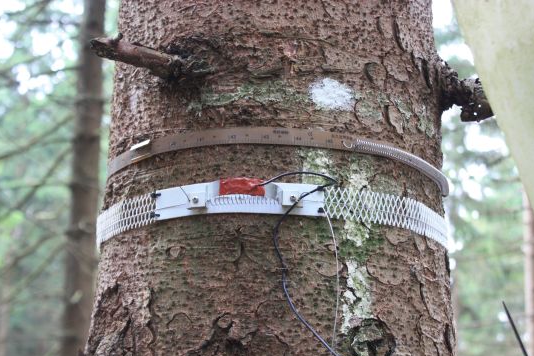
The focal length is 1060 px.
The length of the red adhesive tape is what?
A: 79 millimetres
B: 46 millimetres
B

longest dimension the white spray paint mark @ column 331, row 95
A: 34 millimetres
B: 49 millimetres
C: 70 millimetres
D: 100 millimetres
B

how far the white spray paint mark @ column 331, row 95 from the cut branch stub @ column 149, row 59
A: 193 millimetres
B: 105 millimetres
A

